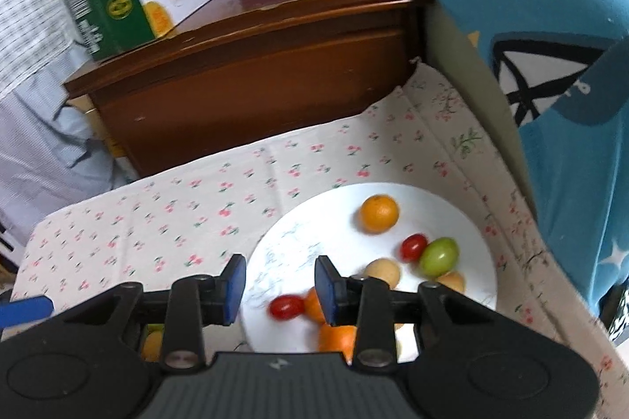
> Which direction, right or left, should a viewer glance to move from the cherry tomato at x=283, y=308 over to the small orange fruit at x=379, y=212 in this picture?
right
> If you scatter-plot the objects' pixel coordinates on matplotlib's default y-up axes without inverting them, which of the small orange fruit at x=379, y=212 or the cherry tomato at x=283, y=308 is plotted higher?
the cherry tomato
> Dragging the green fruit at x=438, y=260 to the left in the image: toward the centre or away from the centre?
toward the centre
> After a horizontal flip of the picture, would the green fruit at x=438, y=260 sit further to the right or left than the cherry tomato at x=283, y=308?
left
